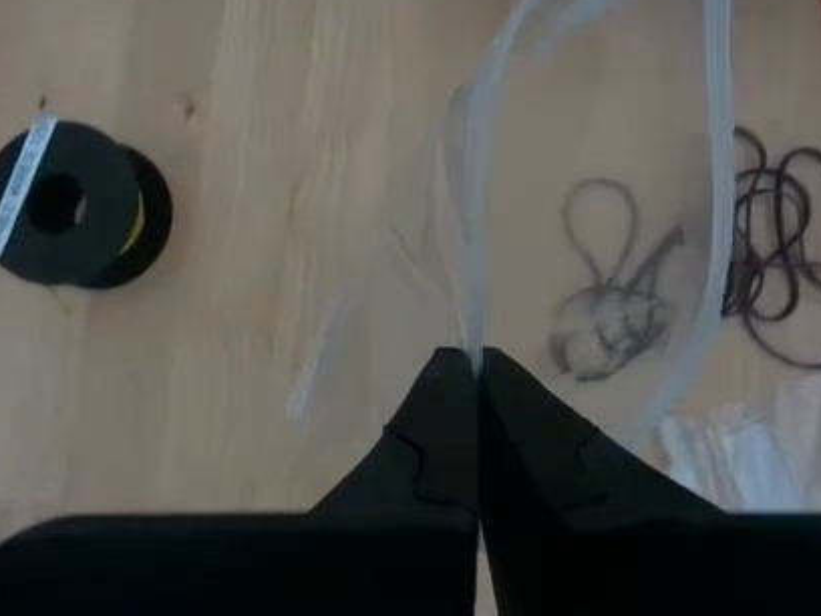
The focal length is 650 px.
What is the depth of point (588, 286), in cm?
27.5
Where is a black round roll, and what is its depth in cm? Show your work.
Pixel: (87, 232)
Opposite edges: (39, 282), (110, 140)
Size in the image = sqrt((110 - 39)**2 + (282 - 140)**2) = 159 px
True size ~ 6.3 cm
Distance from the camera = focal length * true size / size in the image = 650 * 6.3 / 159 = 25.8 cm
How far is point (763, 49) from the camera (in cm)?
28.0
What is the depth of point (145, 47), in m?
0.300
